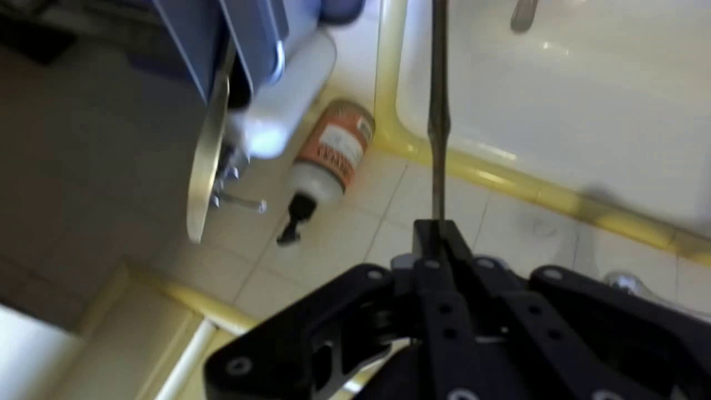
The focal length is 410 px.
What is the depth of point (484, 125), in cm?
48.8
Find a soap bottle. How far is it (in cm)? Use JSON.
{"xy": [326, 161], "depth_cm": 43.8}
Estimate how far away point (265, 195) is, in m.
0.48
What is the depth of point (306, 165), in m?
0.43
